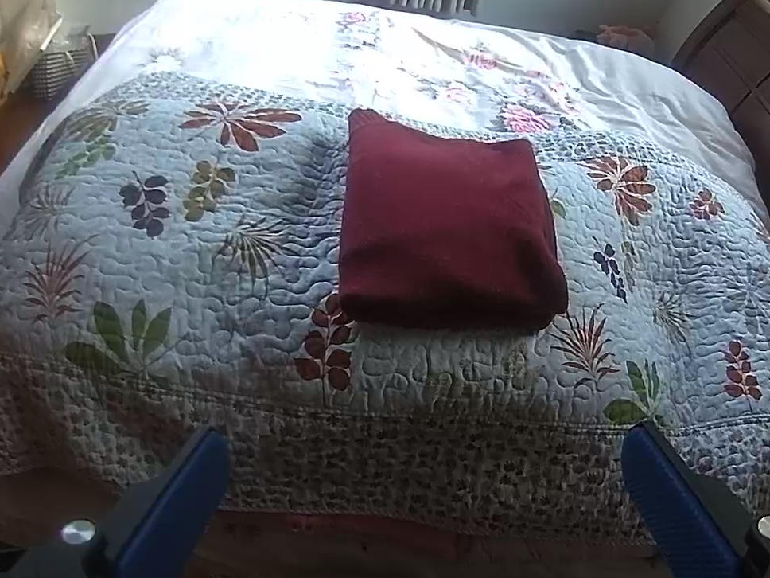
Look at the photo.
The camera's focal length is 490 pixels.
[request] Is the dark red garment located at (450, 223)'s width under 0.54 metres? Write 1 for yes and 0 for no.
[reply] 1
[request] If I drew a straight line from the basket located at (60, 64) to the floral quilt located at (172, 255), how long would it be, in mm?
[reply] Estimated: 2167 millimetres.
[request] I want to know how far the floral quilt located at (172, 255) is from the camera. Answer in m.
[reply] The camera is 0.498 metres from the floral quilt located at (172, 255).
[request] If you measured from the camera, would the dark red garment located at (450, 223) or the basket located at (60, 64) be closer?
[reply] It looks like the dark red garment is nearer.
